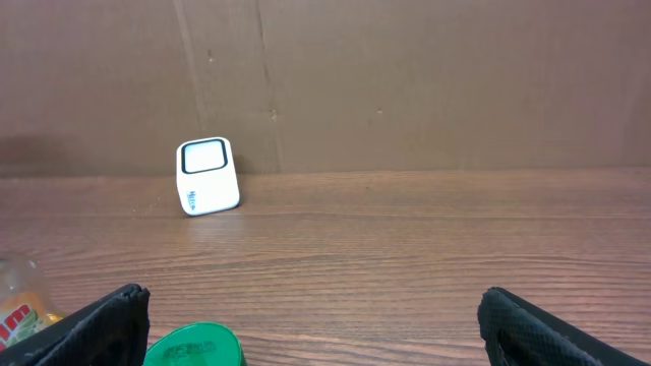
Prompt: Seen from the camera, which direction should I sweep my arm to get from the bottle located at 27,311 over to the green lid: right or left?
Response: right

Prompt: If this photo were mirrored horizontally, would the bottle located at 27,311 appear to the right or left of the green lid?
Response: right

